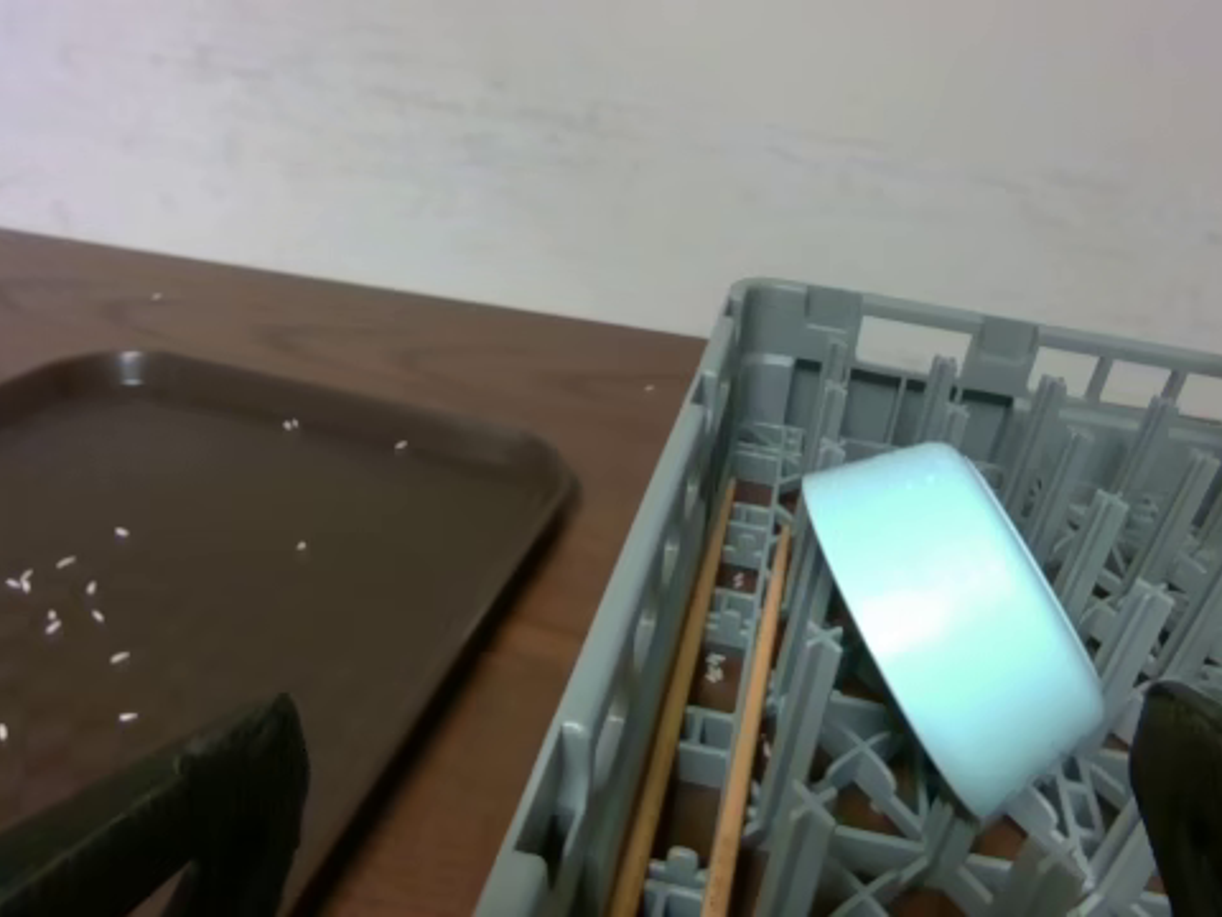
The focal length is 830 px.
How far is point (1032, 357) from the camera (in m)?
0.446
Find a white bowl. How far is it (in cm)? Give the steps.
Position in the image: (978, 650)
Opposite edges: (866, 461), (1045, 769)
Size in the image = √((1045 − 866)² + (769 − 461)²) = 356 px
True size ≈ 9.8 cm
Distance from the camera = focal length × true size ÷ size in the image = 830 × 9.8 ÷ 356 = 22.8 cm
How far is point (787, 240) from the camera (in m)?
0.579
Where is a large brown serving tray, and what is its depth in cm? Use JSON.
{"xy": [316, 559], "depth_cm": 35.6}
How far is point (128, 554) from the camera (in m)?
0.343
